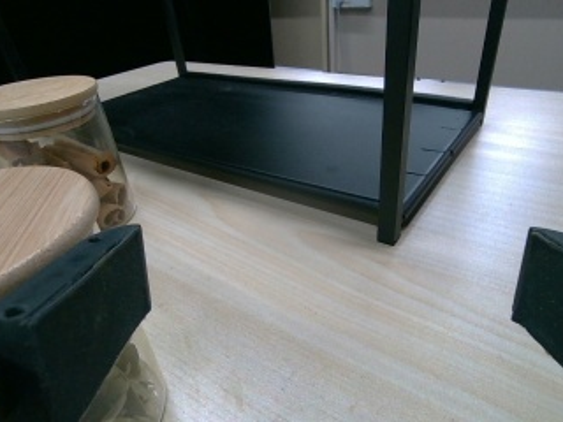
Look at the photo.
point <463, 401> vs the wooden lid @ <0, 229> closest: the wooden lid @ <0, 229>
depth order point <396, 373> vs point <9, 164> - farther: point <9, 164>
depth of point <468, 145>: 213 millimetres
